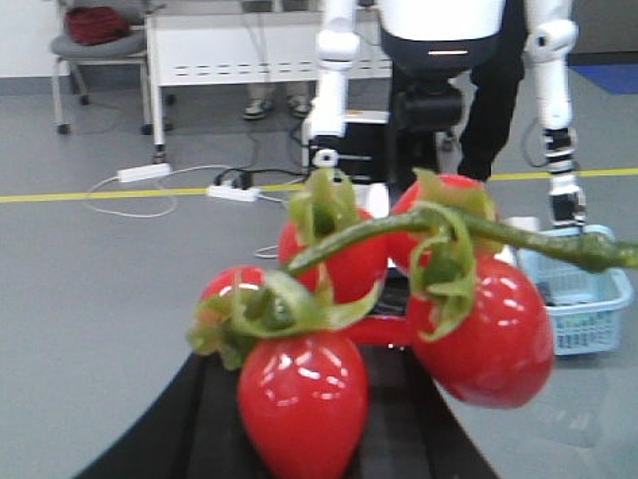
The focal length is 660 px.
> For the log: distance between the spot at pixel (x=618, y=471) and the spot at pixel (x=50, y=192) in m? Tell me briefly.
I get 2.41 meters.
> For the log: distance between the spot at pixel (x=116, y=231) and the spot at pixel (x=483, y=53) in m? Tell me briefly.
I get 1.60 meters.
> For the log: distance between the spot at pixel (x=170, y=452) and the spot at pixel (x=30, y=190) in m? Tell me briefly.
I get 3.12 meters.
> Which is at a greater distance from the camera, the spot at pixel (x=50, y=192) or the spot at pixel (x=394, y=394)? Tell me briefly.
The spot at pixel (x=50, y=192), I'd say.
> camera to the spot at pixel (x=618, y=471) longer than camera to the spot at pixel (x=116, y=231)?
No.
